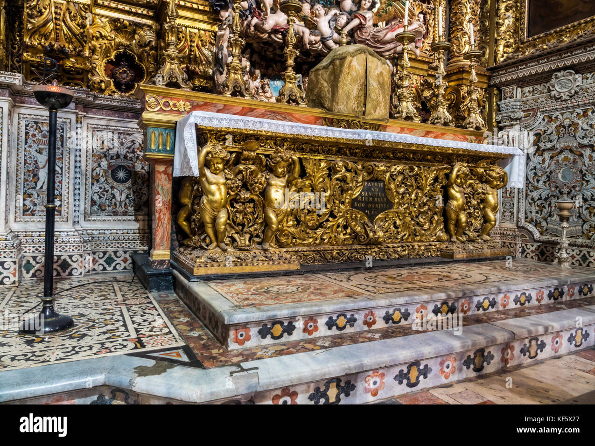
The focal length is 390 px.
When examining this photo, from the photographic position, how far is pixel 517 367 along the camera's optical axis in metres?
3.07

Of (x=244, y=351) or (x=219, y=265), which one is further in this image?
(x=219, y=265)

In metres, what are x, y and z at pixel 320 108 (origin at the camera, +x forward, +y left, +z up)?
(4.81, -0.29, 1.41)

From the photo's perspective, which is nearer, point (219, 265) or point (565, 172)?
point (219, 265)

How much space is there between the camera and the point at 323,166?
451cm

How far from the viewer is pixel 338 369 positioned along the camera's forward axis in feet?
7.61

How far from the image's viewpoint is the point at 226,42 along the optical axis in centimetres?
555

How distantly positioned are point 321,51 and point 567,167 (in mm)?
4275

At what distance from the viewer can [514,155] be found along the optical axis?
19.1 feet

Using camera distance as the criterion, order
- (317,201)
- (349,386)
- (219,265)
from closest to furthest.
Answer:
(349,386), (219,265), (317,201)

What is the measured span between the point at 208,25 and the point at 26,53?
8.01ft

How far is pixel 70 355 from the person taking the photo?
7.86 feet

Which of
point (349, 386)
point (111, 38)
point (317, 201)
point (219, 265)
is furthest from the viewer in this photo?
point (111, 38)

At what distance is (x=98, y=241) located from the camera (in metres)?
5.05

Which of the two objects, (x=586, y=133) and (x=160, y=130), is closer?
(x=160, y=130)

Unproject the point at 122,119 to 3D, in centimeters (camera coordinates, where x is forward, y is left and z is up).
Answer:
(526, 235, 139)

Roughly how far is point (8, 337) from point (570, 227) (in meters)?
7.05

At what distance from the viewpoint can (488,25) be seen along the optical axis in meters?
7.50

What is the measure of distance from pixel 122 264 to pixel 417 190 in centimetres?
410

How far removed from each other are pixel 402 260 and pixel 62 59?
4877 millimetres

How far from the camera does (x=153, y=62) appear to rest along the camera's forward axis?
5.72 meters

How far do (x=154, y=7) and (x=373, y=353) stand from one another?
5754mm

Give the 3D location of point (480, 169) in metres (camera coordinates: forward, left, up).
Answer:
(5.63, -2.65, 0.78)
